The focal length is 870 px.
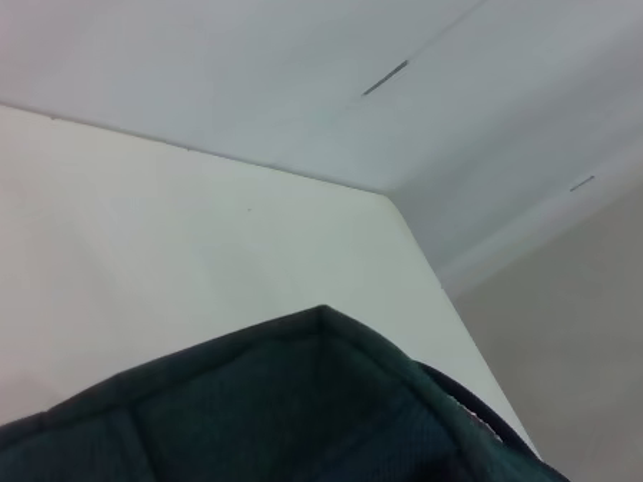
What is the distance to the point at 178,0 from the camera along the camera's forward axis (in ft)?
1.55

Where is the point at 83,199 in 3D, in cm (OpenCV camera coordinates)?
(-13.4, -2.3, 49.8)

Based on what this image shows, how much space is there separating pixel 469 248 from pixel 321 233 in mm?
571

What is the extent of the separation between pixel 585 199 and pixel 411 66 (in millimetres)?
705

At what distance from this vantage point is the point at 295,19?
54.0cm

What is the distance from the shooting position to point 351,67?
0.63 m

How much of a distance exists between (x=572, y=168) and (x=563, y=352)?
0.40 metres

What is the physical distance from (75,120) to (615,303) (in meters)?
1.07

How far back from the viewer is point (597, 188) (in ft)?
4.17

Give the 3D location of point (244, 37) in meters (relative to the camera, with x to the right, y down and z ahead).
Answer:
(-0.046, -0.122, 0.532)

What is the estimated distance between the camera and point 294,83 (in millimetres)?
612

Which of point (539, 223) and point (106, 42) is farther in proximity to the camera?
point (539, 223)

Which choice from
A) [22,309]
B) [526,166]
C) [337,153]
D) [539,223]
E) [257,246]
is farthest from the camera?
[539,223]

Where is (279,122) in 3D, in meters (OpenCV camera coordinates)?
(-0.031, -0.089, 0.659)

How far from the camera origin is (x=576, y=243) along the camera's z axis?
1.40 m

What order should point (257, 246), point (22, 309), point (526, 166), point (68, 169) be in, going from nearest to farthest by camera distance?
1. point (22, 309)
2. point (68, 169)
3. point (257, 246)
4. point (526, 166)

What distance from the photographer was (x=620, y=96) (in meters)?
0.97

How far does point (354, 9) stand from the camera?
560 millimetres

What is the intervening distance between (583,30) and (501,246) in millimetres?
606

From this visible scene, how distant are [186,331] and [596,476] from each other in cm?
107.2

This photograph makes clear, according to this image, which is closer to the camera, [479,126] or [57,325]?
[57,325]

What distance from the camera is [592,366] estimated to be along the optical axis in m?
1.40
